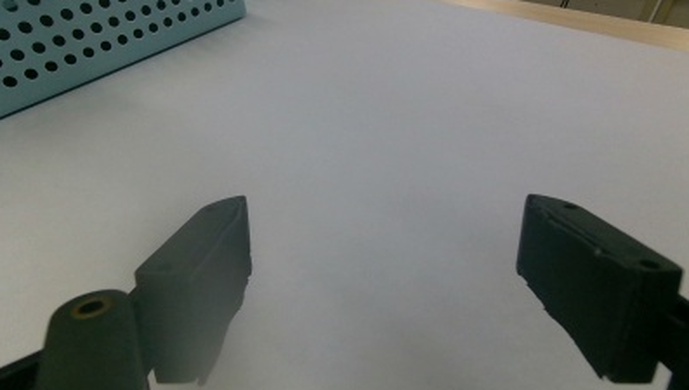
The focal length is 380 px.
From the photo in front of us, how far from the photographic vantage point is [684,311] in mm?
64

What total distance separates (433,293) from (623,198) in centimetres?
11.7

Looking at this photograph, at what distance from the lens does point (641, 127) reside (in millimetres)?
230

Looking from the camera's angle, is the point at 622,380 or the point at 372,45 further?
the point at 372,45

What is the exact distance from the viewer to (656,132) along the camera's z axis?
0.225 meters

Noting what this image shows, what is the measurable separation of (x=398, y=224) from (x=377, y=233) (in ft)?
0.039

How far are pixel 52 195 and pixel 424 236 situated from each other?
0.223 m

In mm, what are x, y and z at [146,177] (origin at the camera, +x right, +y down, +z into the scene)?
(-123, -11, 234)

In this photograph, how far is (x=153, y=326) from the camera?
0.067 m

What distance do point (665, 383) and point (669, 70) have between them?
0.845ft

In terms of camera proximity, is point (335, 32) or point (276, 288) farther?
point (335, 32)

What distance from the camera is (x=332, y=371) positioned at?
144mm

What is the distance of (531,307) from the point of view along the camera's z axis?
0.510ft

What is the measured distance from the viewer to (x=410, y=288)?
166mm

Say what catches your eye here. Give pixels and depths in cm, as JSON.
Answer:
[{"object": "basket", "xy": [78, 33], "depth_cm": 30.7}]

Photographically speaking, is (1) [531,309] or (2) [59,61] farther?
(2) [59,61]

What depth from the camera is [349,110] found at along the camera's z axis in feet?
0.881

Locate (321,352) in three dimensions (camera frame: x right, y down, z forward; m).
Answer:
(-0.009, 0.063, 0.150)
